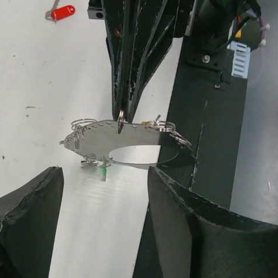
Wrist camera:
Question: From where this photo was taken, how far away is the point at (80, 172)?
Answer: About 40.1cm.

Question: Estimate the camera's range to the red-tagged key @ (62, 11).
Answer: About 45.8cm.

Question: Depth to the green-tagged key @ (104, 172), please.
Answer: About 40.6cm.

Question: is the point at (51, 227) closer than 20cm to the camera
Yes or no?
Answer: Yes.

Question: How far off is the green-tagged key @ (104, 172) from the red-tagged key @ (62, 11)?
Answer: About 31.1cm.

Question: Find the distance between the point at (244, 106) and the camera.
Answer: About 46.7cm.

